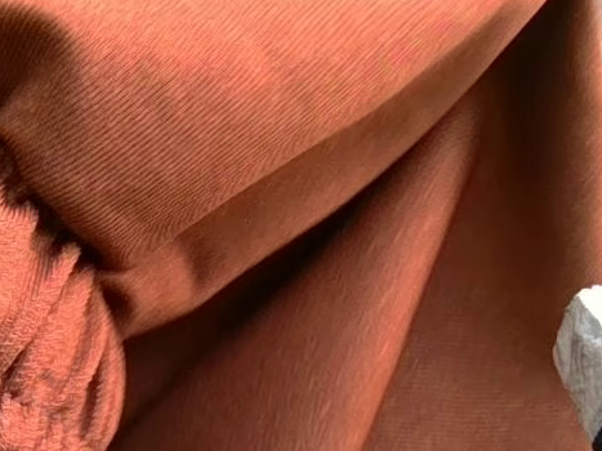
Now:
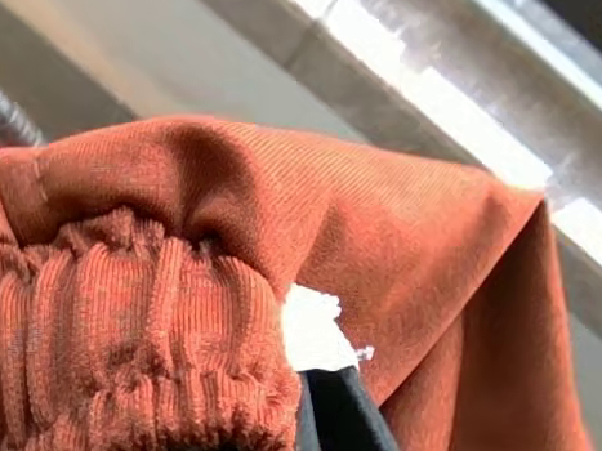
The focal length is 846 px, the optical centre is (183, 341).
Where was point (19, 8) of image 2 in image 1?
out of view
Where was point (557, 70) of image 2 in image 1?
out of view
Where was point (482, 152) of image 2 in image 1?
hidden
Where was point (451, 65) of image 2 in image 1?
out of view
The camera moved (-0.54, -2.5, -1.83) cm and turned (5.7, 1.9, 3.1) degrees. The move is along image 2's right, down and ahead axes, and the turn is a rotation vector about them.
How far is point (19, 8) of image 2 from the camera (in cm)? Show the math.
Same point in image 1: out of view, so can't triangulate
Estimated depth ≈ 60.7 cm
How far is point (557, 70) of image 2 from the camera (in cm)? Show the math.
Same point in image 1: out of view, so can't triangulate
Estimated depth ≈ 46.2 cm
